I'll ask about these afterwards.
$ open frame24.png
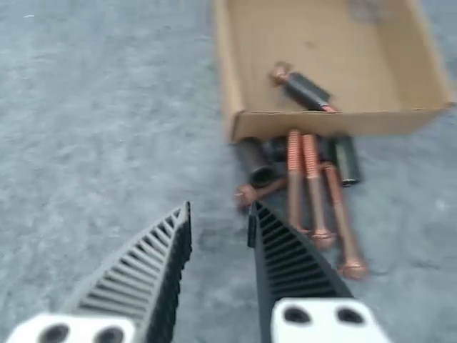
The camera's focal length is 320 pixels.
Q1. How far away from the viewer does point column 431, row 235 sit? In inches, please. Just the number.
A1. 7.7

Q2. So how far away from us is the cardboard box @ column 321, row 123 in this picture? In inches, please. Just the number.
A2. 8.4

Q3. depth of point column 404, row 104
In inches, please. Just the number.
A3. 9.7

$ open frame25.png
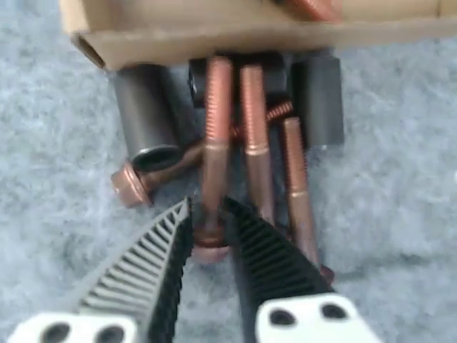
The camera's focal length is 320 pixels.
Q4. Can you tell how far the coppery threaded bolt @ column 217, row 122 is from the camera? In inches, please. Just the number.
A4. 4.8

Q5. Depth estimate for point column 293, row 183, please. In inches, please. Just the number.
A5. 5.3

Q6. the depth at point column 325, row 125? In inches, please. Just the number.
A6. 5.3

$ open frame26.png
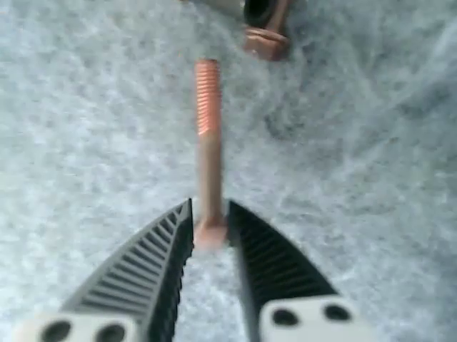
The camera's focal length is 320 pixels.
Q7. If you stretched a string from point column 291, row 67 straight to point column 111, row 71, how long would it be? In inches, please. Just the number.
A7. 4.0

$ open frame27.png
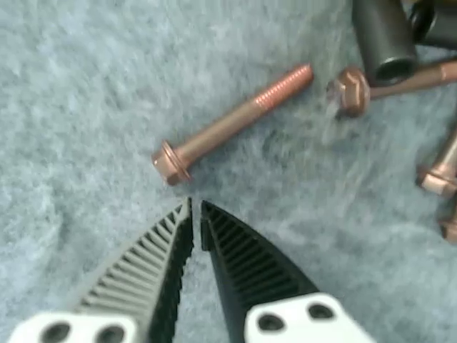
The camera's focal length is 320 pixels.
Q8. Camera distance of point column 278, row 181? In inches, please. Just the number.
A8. 5.6

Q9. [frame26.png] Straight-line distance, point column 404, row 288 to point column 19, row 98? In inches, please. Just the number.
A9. 10.2

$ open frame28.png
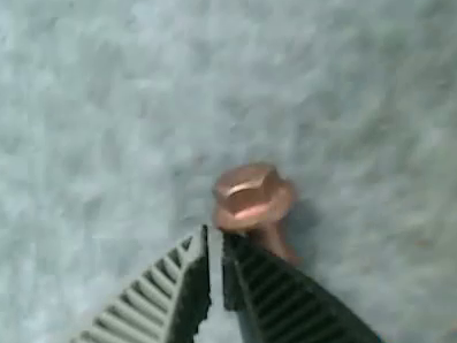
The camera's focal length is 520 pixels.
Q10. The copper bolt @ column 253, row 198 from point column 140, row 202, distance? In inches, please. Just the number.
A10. 1.1

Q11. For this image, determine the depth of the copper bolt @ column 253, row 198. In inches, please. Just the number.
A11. 4.2

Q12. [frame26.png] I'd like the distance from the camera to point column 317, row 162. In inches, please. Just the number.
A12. 6.8

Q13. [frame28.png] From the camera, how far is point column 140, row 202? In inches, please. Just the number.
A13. 4.8

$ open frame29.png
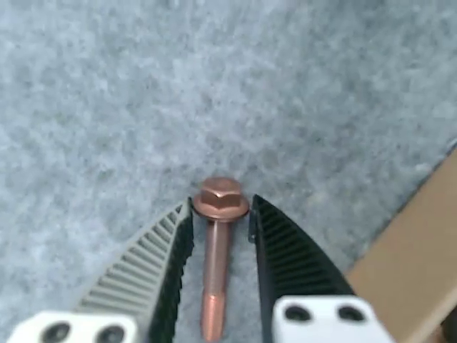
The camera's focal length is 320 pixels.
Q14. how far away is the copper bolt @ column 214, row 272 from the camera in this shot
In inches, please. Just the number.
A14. 4.8

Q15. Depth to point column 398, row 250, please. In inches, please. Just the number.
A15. 5.1

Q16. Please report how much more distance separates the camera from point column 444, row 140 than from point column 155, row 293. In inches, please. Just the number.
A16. 1.7

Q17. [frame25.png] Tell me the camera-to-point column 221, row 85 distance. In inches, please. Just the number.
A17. 4.7

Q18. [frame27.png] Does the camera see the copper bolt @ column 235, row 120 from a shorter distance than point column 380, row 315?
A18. Yes

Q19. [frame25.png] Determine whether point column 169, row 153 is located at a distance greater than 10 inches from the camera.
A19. No

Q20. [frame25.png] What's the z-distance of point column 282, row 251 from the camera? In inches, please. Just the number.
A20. 3.7

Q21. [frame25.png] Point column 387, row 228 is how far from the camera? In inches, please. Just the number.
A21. 6.0

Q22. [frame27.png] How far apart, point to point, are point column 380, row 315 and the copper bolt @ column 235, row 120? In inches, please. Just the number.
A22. 4.5

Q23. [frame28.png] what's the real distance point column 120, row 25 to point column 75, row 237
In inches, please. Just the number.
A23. 1.9

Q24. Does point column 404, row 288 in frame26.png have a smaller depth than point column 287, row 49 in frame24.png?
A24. Yes

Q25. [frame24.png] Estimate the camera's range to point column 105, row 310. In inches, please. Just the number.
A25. 3.1

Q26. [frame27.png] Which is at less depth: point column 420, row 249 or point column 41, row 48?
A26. point column 41, row 48

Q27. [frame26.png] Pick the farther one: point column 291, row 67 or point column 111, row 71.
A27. point column 111, row 71

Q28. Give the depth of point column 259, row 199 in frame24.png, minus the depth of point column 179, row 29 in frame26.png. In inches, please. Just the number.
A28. 1.2

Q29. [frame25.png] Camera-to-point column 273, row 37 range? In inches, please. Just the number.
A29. 4.8

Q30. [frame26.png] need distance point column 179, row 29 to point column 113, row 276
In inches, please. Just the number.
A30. 5.2

